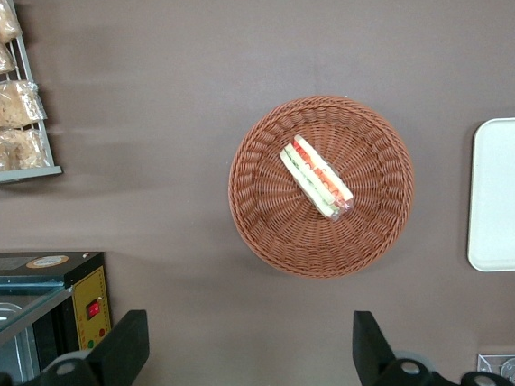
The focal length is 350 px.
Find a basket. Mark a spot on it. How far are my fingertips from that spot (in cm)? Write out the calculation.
Where the fingertips would meet: pixel (253, 316), depth ~ 16.3 cm
Basket: pixel (280, 224), depth ~ 61.0 cm
Ahead = object depth - fingertip depth = 61.0 - 16.3 = 44.7 cm
Right of the fingertips ~ 1.3 cm
Down from the fingertips ~ -1.7 cm
Straight-line distance = sqrt(ahead**2 + right**2 + down**2) = sqrt(44.7**2 + 1.3**2 + (-1.7)**2) = 44.8 cm
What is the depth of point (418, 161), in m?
0.594
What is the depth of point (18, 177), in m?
0.542
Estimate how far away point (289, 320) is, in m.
0.656
